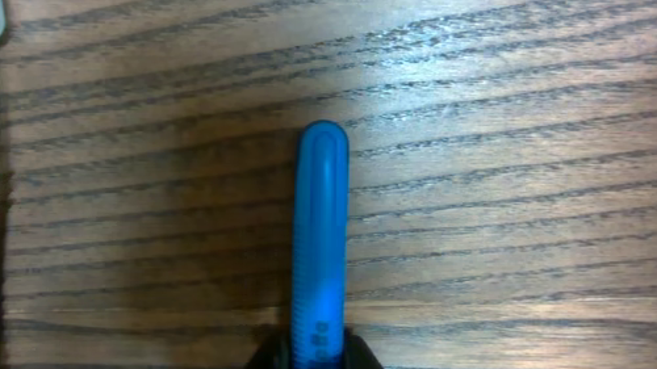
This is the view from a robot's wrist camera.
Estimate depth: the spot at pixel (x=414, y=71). Roughly 0.091 m from the viewpoint.
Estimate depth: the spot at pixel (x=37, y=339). Roughly 0.092 m from the viewpoint.
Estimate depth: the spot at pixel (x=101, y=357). Roughly 0.093 m from the viewpoint.
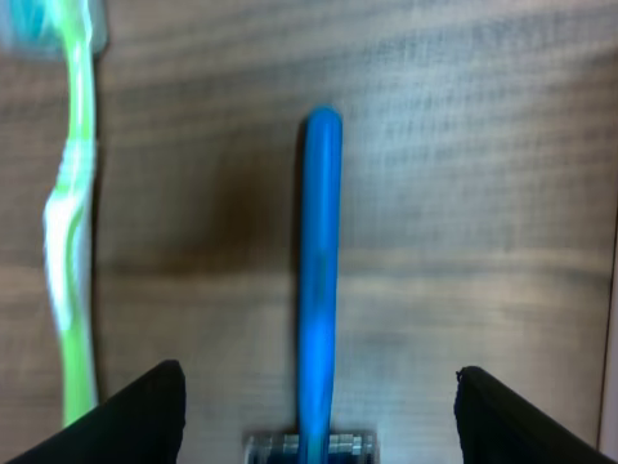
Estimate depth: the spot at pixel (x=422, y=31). Roughly 0.117 m from the viewpoint.
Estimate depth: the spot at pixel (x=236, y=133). Roughly 0.121 m from the viewpoint.
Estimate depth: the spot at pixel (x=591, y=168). Roughly 0.124 m from the viewpoint.
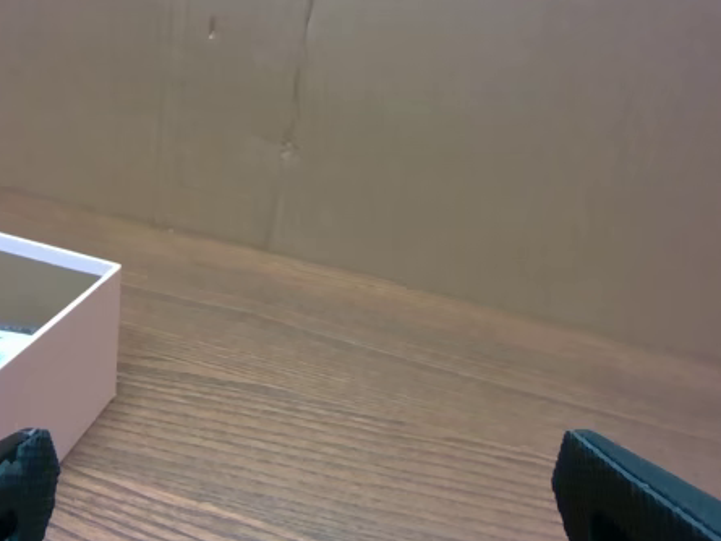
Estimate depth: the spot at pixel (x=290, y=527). Roughly 0.300 m from the viewpoint.
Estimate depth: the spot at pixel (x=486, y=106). Roughly 0.558 m from the viewpoint.
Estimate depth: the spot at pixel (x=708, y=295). Roughly 0.629 m from the viewpoint.
